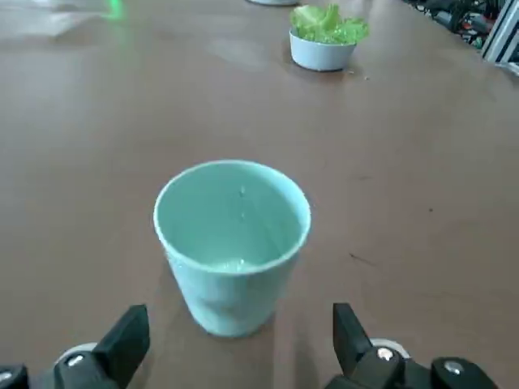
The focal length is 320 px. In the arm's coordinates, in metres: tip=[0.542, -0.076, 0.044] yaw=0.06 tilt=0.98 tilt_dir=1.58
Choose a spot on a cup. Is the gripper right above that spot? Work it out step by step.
Cup: at (231, 219)
Going straight down, the gripper lands at: (243, 305)
Gap right in the picture ≈ -0.009 m
Gap up in the picture ≈ 0.060 m
Picture right, in the arm's axes = (cos(yaw), sin(yaw)) = (cos(0.06), sin(0.06)) = (0.998, 0.060)
Picture up, in the arm's axes = (-sin(yaw), cos(yaw)) = (-0.060, 0.998)
Move = gap right × picture right + gap up × picture up = -0.009 × (0.998, 0.060) + 0.060 × (-0.060, 0.998) = (-0.013, 0.059) m
Goal = tip + move = (0.542, -0.076) + (-0.013, 0.059) = (0.529, -0.017) m
Distance to move = √((-0.013)² + 0.059²) = 0.060 m
Lined up (within 0.02 m)? 0.060 ≥ 0.02, so no
